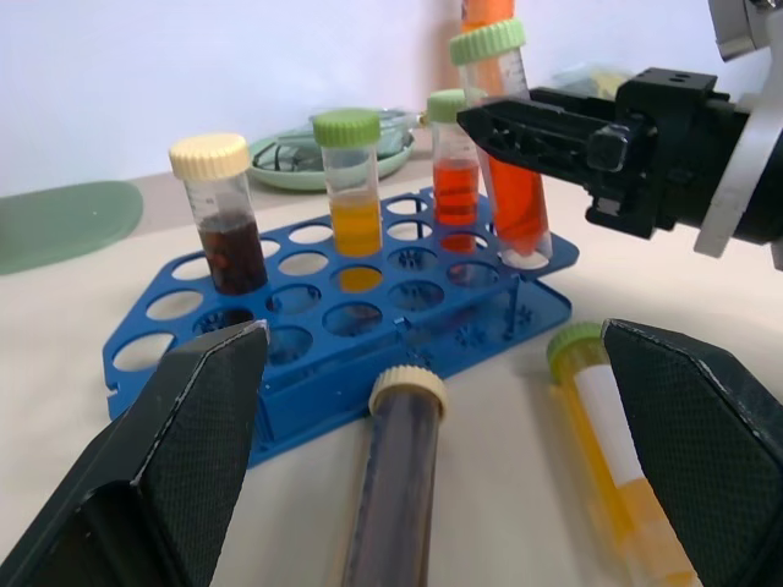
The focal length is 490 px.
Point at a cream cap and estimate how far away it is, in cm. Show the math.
Pixel: (204, 158)
Edges: (171, 162), (249, 151)
Size in pixels = sqrt((249 - 171)**2 + (162 - 151)**2) = 79 px
Real size ~ 3.4 cm
Distance = focal length * real size / size in pixels = 490 * 3.4 / 79 = 21.1 cm
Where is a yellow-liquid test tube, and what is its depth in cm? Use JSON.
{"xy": [346, 133], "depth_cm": 23.9}
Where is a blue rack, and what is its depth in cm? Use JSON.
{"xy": [444, 311], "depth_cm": 23.6}
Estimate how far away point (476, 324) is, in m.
0.267
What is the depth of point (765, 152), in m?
0.157
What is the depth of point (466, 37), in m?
0.214
